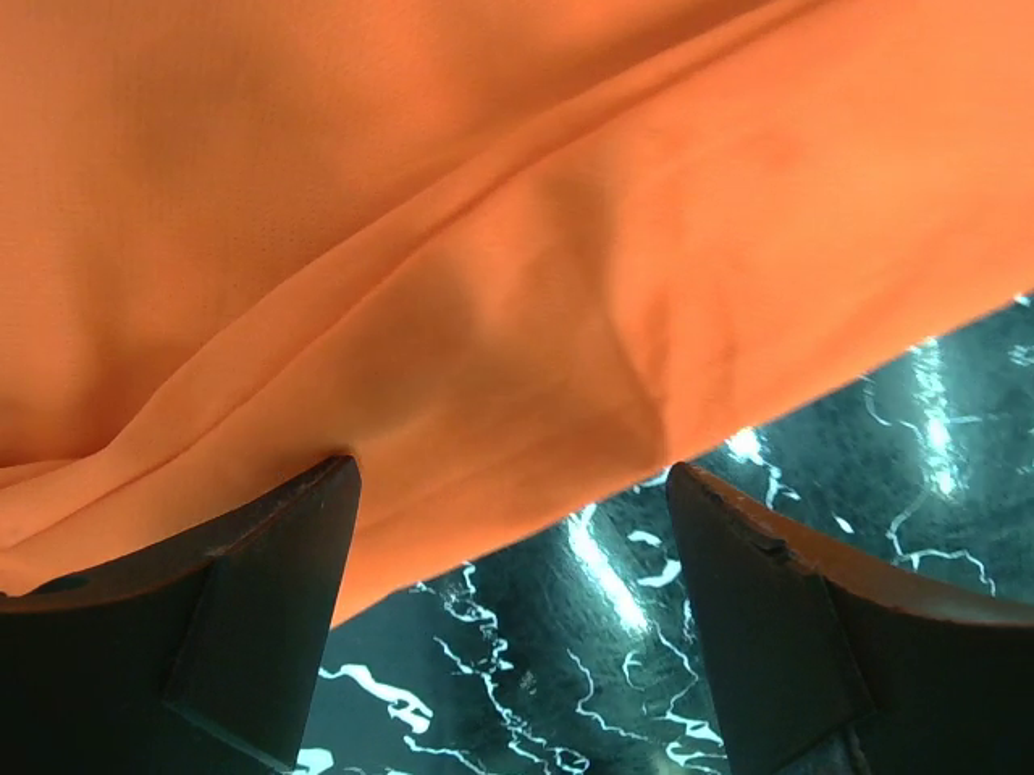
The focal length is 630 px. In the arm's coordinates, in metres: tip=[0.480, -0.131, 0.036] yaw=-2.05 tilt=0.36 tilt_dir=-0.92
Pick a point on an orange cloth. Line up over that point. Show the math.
Orange cloth: at (508, 251)
Where the gripper would land: (506, 454)
Gap right in the picture ≈ 0.000 m
Gap up in the picture ≈ 0.053 m
Picture right, in the arm's axes = (cos(yaw), sin(yaw)) = (cos(-2.05), sin(-2.05)) = (-0.461, -0.887)
Picture up, in the arm's axes = (-sin(yaw), cos(yaw)) = (0.887, -0.461)
Move = gap right × picture right + gap up × picture up = 0.000 × (-0.461, -0.887) + 0.053 × (0.887, -0.461) = (0.047, -0.024) m
New position = tip + move = (0.480, -0.131) + (0.047, -0.024) = (0.527, -0.155) m
Length of the move = √(0.047² + (-0.024)²) = 0.053 m
Already lined up (within 0.02 m)? 0.053 ≥ 0.02, so no
